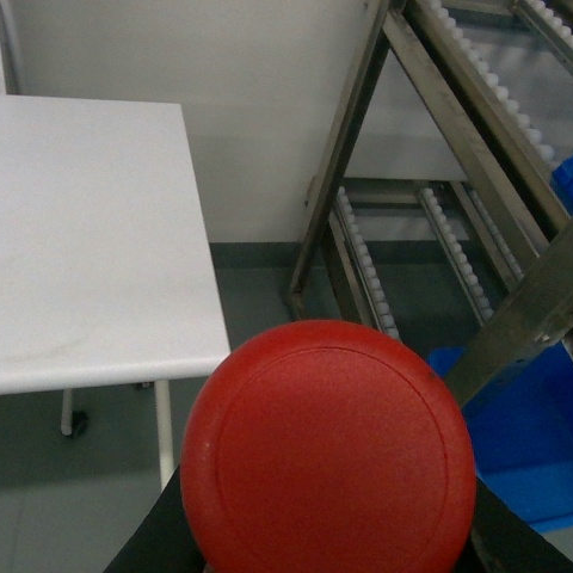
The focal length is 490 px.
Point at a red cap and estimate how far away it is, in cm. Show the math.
Position in the image: (328, 454)
Opposite edges: (184, 447), (470, 447)
Apparent size = 470 − 184 = 286 px
Real size ≈ 3.7 cm
Depth = focal length × real size ÷ apparent size = 490 × 3.7 ÷ 286 = 6.3 cm
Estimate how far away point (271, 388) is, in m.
0.066
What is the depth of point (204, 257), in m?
0.534
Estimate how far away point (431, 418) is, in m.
0.066
